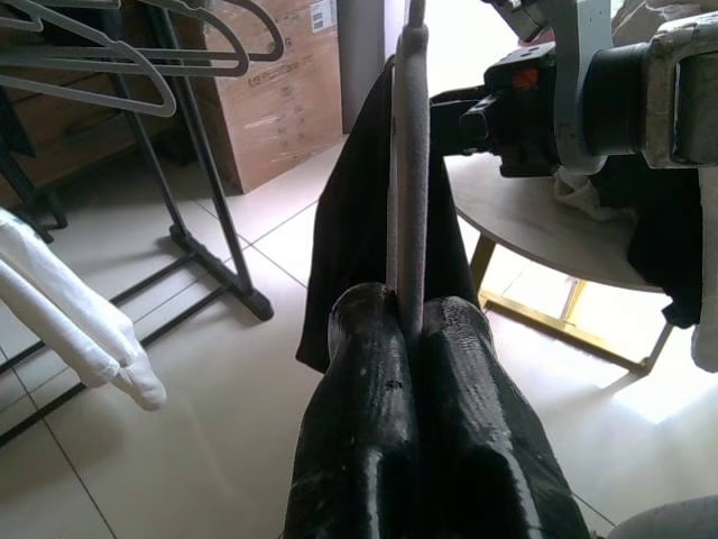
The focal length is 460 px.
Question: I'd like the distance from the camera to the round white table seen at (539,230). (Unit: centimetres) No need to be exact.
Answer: 54 cm

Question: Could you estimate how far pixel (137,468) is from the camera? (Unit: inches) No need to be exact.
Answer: 31 in

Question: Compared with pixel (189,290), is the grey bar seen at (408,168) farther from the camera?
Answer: no

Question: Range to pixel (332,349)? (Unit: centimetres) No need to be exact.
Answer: 9 cm

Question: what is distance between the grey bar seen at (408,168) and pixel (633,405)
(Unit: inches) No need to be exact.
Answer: 38 in

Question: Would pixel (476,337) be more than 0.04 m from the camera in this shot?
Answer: yes

